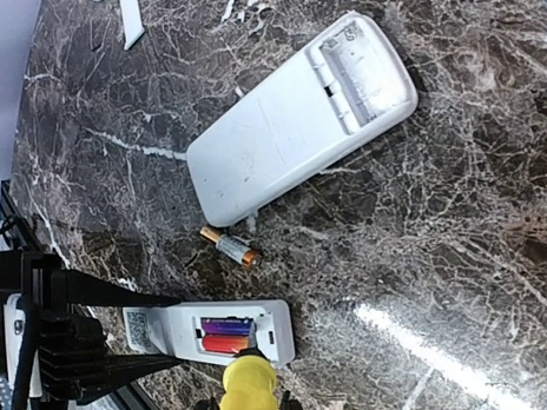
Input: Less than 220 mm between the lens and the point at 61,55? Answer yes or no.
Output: no
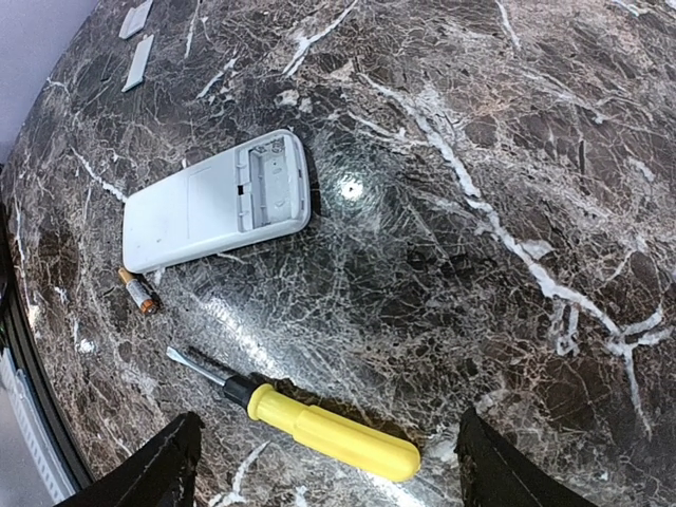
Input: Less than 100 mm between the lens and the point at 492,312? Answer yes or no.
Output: no
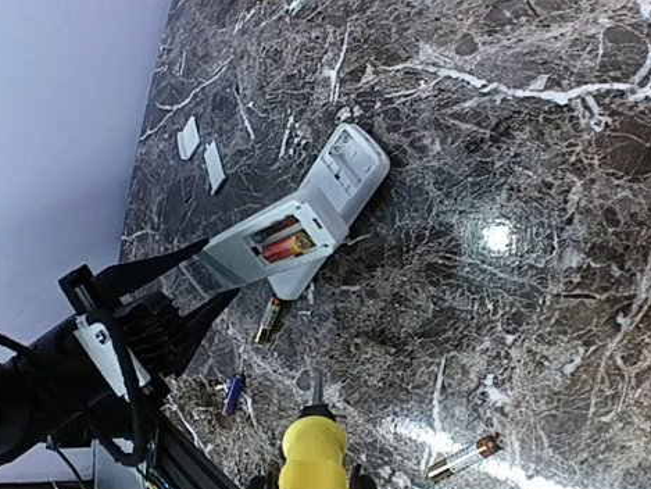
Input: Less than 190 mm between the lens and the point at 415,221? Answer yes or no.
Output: no
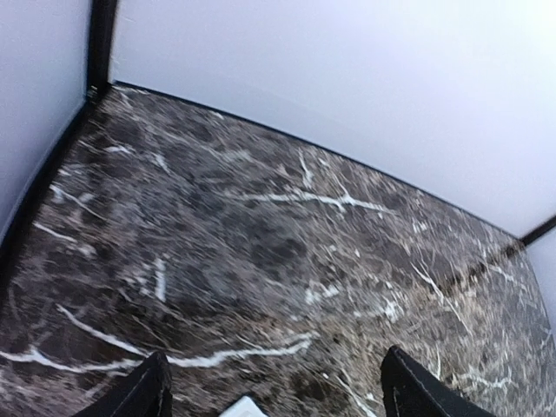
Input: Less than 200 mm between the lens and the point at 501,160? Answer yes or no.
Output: no
